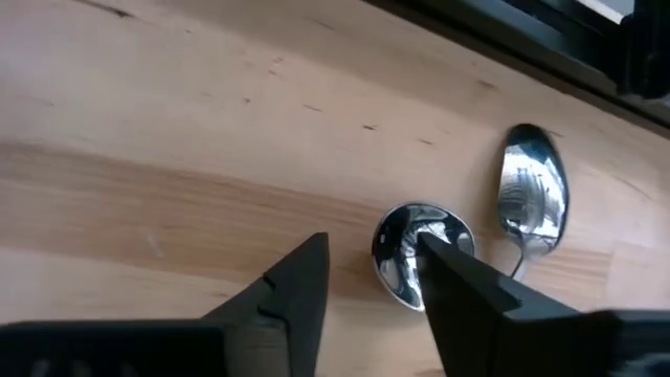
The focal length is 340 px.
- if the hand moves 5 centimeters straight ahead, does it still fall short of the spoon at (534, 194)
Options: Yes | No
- No
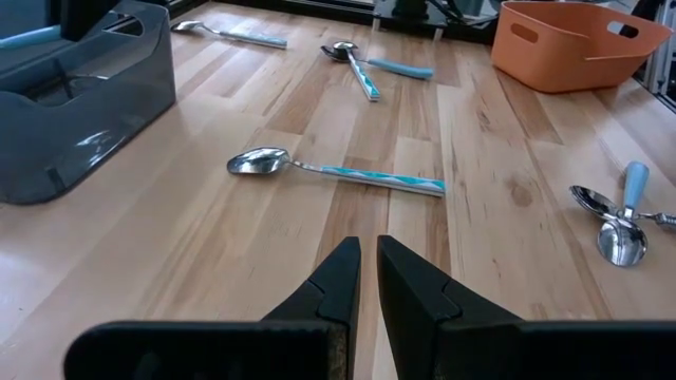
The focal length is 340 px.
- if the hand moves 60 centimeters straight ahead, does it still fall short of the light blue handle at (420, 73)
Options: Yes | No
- No
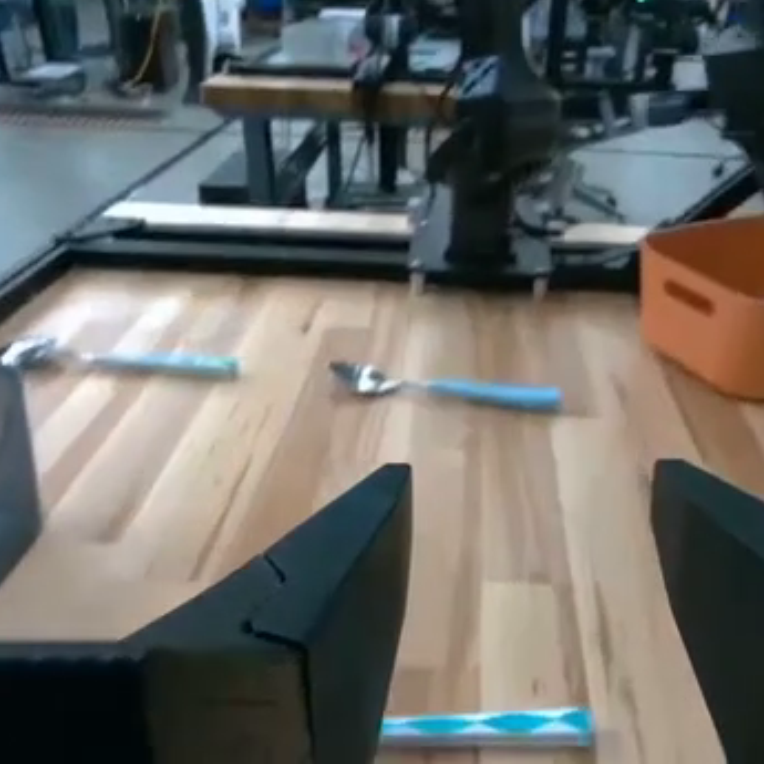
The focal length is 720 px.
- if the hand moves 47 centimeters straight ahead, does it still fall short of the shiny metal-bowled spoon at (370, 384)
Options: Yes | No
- No
